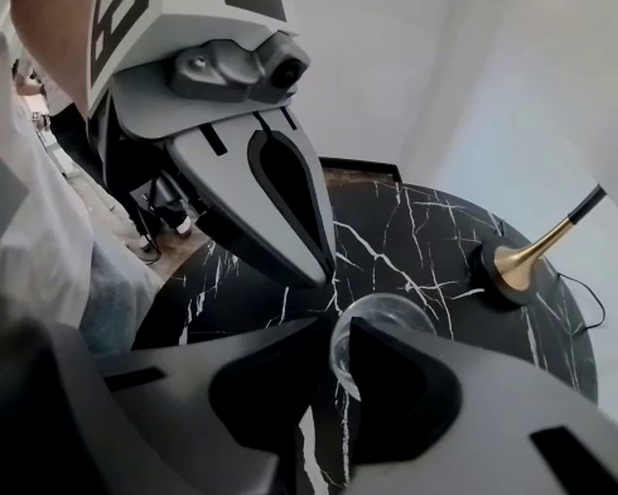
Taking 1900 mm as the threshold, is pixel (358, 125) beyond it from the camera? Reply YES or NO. NO
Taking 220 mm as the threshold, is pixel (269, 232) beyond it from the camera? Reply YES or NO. NO
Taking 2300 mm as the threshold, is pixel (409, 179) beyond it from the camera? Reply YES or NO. NO
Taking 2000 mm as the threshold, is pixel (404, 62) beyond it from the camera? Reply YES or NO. NO
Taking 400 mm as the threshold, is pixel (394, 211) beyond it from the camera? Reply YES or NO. NO
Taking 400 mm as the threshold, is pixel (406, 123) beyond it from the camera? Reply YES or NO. YES
